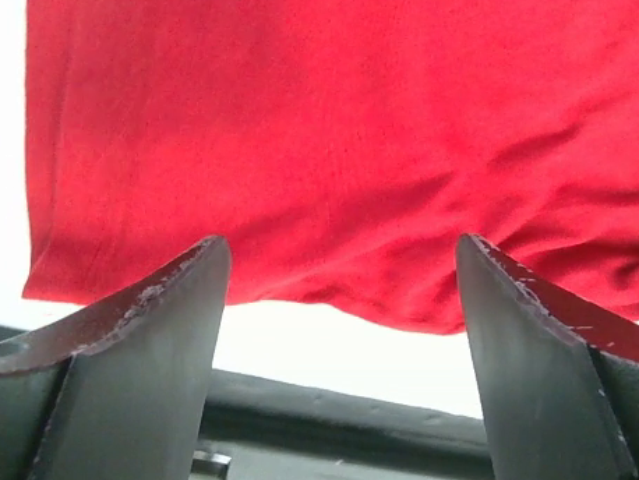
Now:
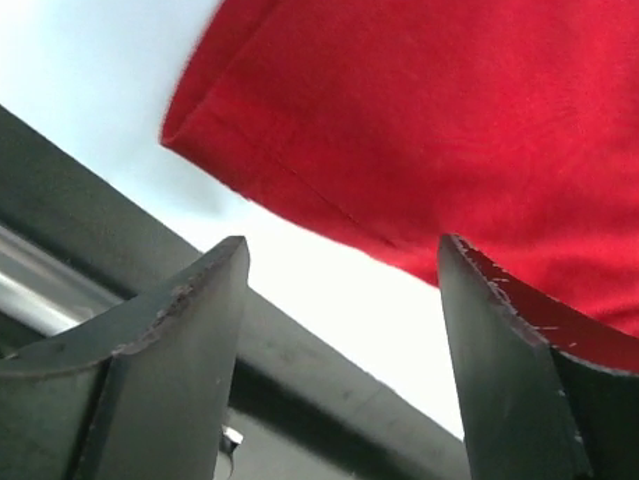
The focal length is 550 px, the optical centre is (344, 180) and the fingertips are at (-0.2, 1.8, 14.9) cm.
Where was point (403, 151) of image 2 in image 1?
[203, 227]
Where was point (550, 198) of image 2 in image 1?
[342, 208]
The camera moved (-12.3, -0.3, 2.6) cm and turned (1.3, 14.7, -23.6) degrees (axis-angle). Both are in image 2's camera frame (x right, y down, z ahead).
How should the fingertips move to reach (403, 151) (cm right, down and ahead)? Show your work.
Match in image 1: (203, 227)
Lens distortion: small
Corrected for the turn = (203, 227) rotated by (-1.3, -14.7, 23.6) degrees = (31, 147)
Parallax in x = 31 - 403 = -372 px
Pixels from centre = 31 - 344 = -313 px
Depth = (focal length × move right - pixels from centre × move ahead) / parallax = (550 × (-12.3) - (-313) × 2.6) / (-372) = (-6765 - (-813.8)) / (-372) = -5951.2 / (-372) = 16.0 cm
Right of the camera = (x - centre x) × depth / focal length = (403 - 344) × 16.0 / 550 = 1.7 cm
Down from the camera = (y - centre y) × depth / focal length = (151 - 180) × 16.0 / 550 = -0.8 cm
Offset = (right, down, depth) - fingertips = (1.7, -0.8, 16.0) - (-0.2, 1.8, 14.9) = (1.9, -2.6, 1.1) cm
If I closed now, would that point be between the fingertips? no
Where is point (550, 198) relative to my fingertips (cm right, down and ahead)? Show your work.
Match in image 1: (342, 208)
Lens distortion: small
Corrected for the turn = (342, 208) rotated by (-1.3, -14.7, 23.6) degrees = (187, 189)
Parallax in x = 187 - 550 = -363 px
Pixels from centre = 187 - 344 = -157 px
Depth = (focal length × move right - pixels from centre × move ahead) / parallax = (550 × (-12.3) - (-157) × 2.6) / (-363) = (-6765 - (-408.2)) / (-363) = -6356.8 / (-363) = 17.5 cm
Right of the camera = (x - centre x) × depth / focal length = (550 - 344) × 17.5 / 550 = 6.6 cm
Down from the camera = (y - centre y) × depth / focal length = (198 - 180) × 17.5 / 550 = 0.6 cm
Offset = (right, down, depth) - fingertips = (6.6, 0.6, 17.5) - (-0.2, 1.8, 14.9) = (6.8, -1.2, 2.6) cm
If I closed now, would that point be between the fingertips? no
